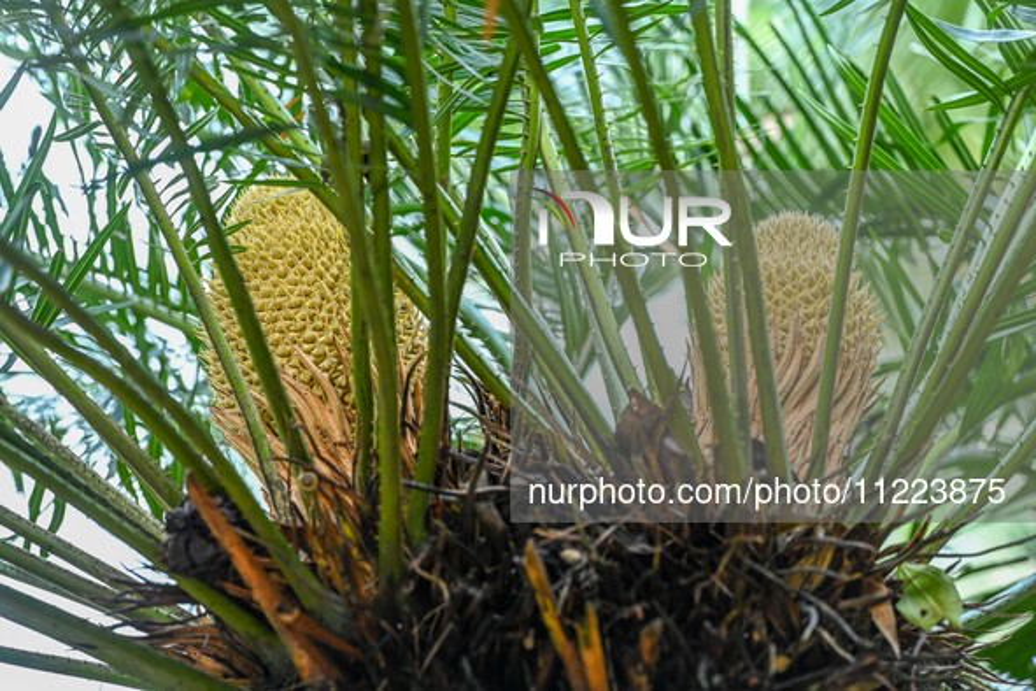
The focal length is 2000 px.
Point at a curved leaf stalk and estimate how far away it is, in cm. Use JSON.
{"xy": [460, 274], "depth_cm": 214.2}
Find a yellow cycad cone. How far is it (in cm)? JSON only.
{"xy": [302, 320], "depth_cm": 252.3}
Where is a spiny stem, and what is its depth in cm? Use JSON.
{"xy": [947, 283], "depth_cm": 242.7}
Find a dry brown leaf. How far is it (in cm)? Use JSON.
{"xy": [884, 612], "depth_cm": 214.9}
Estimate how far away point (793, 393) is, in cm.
243.4
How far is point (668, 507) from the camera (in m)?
2.109
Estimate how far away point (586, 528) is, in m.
2.118
